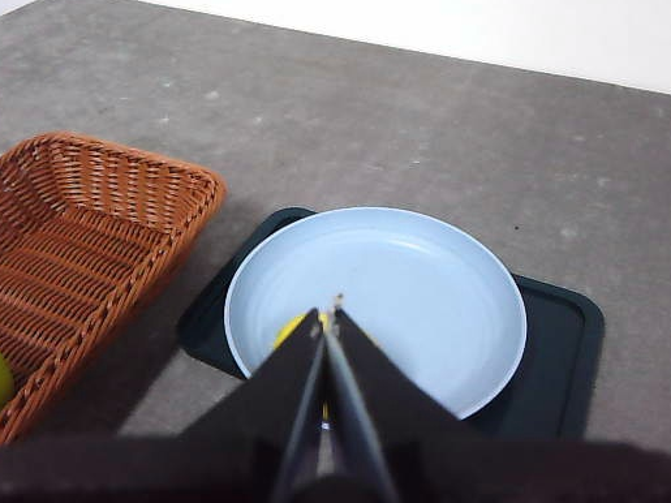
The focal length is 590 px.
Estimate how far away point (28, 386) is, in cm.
31.4
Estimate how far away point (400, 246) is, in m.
0.46
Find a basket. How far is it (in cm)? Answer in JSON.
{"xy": [44, 252], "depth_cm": 47.3}
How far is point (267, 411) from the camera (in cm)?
8.5
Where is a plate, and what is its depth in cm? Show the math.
Location: (429, 293)
Opposite edges: (234, 275), (526, 332)
Size in pixels = √((526 − 234)² + (332 − 275)²) = 298 px
Real size ≈ 19.8 cm
Depth = focal length × real size ÷ size in pixels = 590 × 19.8 ÷ 298 = 39.2 cm
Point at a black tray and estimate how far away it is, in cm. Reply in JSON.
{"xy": [542, 404], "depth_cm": 36.4}
